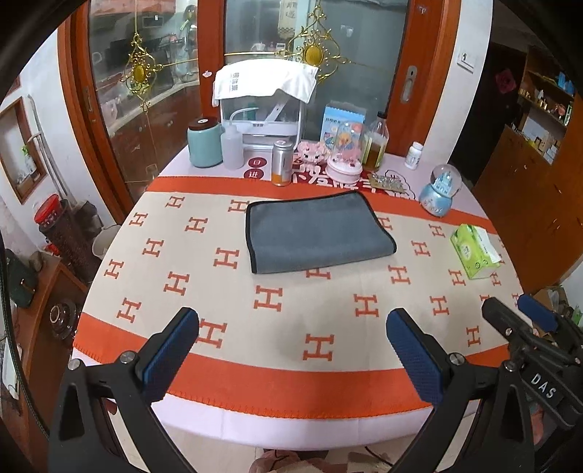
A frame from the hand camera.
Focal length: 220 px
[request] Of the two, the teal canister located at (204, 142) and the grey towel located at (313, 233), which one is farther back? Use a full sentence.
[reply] Comparing the teal canister located at (204, 142) with the grey towel located at (313, 233), the object at greater depth is the teal canister.
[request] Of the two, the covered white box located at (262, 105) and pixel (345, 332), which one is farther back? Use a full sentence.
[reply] Comparing the covered white box located at (262, 105) with pixel (345, 332), the object at greater depth is the covered white box located at (262, 105).
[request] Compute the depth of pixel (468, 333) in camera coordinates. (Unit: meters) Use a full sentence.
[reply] The range from the camera to pixel (468, 333) is 0.334 m.
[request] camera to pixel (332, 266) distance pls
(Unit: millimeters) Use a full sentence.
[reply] The camera sees pixel (332, 266) at a depth of 422 mm.
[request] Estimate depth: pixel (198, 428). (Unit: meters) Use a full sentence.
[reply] Measured from the camera, pixel (198, 428) is 0.224 m away.
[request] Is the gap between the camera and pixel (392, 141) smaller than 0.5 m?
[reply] No.
